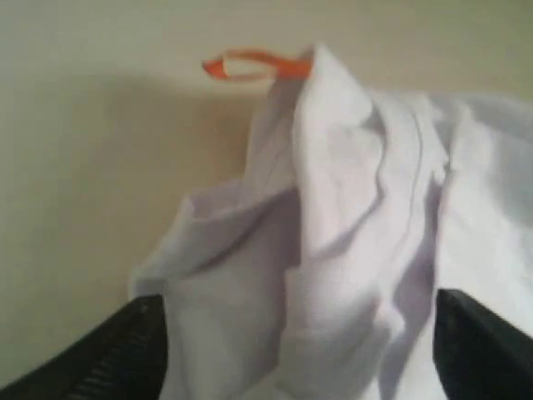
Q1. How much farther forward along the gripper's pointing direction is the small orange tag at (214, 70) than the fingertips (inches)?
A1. 4.7

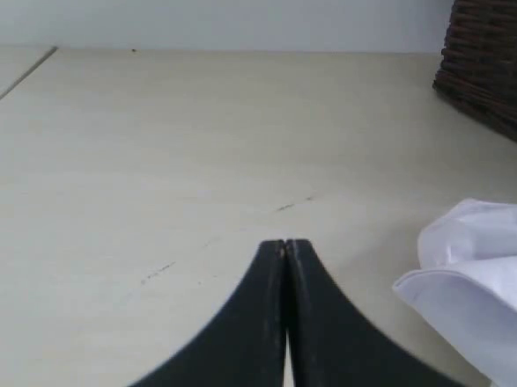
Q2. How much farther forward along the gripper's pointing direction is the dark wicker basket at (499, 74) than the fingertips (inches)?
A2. 14.2

